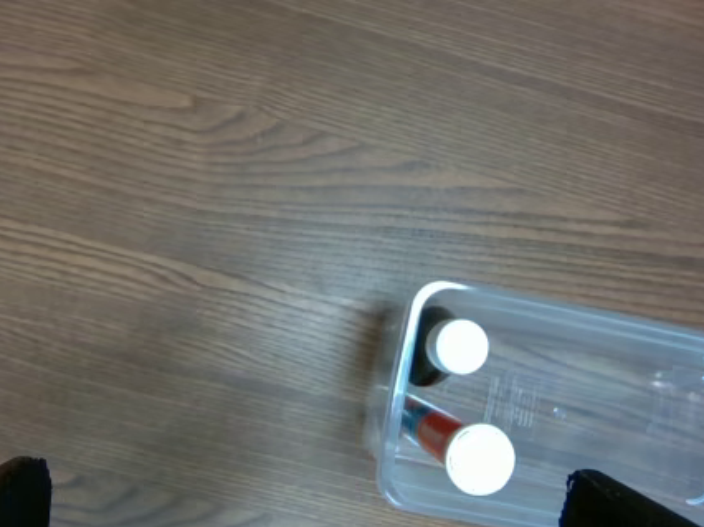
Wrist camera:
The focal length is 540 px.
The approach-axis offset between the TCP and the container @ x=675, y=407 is 27.3 centimeters.
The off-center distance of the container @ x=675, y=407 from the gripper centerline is 29.6 centimeters to the right.
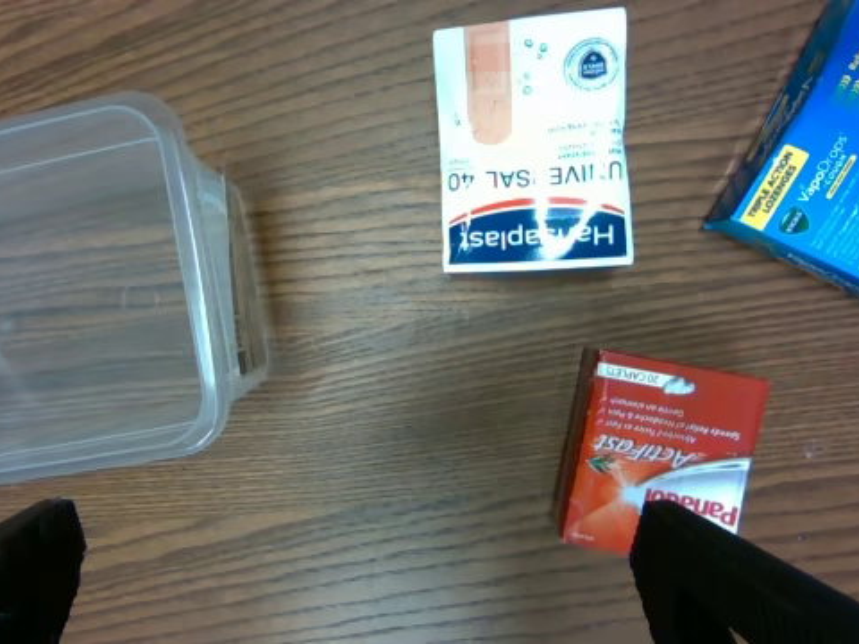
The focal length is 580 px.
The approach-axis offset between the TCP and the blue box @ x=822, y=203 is 16.2 centimeters.
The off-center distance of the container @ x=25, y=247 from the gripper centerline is 18.4 centimeters to the left.
